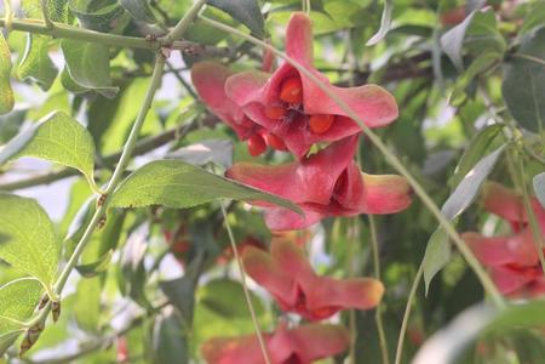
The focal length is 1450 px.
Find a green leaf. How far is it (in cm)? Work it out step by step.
Position in the image: (184, 187)
Edges: (121, 185), (298, 209)
Size in pixels = sqrt((298 - 121)**2 + (209 - 185)**2) = 179 px
Physical size ~ 2.2 cm
Depth = focal length * physical size / size in pixels = 1450 * 2.2 / 179 = 17.8 cm
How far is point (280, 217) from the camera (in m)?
0.19
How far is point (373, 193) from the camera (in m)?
0.19
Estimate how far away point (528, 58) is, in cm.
21.6
